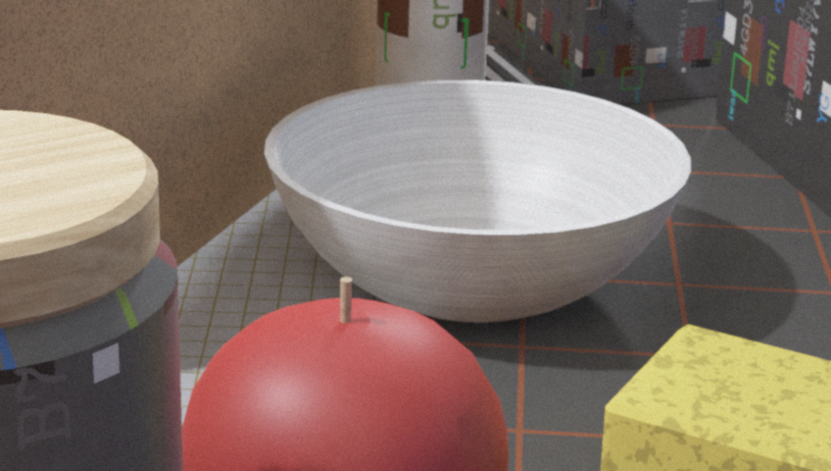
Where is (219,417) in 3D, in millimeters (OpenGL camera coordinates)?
(-43, -40, -387)

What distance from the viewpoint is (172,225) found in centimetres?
58.0

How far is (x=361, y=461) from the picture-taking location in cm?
37.4

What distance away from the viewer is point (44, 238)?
28.6 cm

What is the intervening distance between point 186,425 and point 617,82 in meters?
0.390

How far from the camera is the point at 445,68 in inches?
26.21

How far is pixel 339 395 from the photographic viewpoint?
1.242ft

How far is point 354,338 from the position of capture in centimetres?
39.1

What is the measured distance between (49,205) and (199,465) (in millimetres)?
109

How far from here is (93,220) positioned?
0.958ft

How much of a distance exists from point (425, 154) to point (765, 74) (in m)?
0.153

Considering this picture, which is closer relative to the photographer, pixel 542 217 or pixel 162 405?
pixel 162 405

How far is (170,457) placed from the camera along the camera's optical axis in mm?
323

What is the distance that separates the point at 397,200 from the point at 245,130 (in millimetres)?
59

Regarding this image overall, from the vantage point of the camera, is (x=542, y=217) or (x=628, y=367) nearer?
(x=628, y=367)

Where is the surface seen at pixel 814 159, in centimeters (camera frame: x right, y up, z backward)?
(14.7, 2.8, -65.5)

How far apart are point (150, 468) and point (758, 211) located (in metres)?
0.382

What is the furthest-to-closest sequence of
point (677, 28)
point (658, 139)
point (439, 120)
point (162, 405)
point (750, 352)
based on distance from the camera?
1. point (677, 28)
2. point (439, 120)
3. point (658, 139)
4. point (750, 352)
5. point (162, 405)

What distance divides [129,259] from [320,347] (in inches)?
3.70

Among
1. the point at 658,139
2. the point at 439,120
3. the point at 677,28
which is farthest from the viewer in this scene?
the point at 677,28

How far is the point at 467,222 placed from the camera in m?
0.615

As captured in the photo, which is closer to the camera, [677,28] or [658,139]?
[658,139]

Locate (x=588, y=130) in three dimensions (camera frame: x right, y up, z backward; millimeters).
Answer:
(60, 36, -612)
